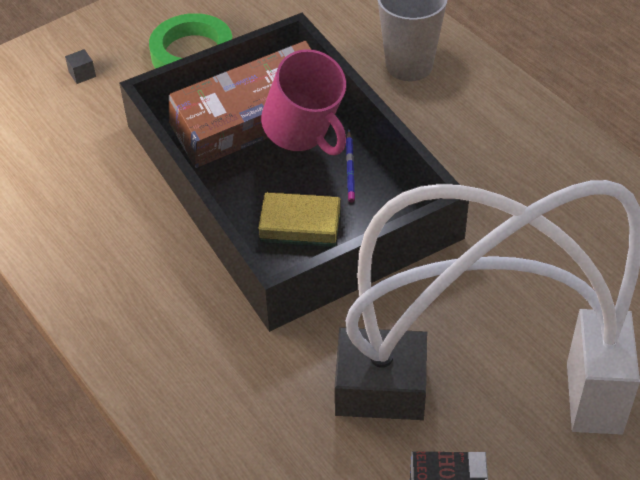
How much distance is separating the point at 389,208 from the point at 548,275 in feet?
0.607

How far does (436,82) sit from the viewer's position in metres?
1.552

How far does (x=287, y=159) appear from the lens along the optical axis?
1.462 m

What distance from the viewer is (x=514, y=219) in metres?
1.050

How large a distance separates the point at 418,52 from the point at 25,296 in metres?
0.579

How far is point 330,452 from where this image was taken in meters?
1.194

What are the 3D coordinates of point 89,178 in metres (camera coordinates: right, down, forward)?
(-0.284, -0.076, 1.453)

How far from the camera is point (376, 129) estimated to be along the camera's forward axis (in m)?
1.443

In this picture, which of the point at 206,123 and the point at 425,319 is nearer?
the point at 425,319

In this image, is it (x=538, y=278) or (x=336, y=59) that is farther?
(x=336, y=59)

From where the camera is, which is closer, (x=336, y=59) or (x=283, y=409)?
(x=283, y=409)

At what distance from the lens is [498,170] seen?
1.445m

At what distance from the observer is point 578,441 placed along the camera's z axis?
119.5cm

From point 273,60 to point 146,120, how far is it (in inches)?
6.97

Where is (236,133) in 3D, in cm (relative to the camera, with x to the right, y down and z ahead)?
(-10.1, -12.9, 143.2)

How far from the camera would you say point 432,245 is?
134.8 cm

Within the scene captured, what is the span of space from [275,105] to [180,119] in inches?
5.40
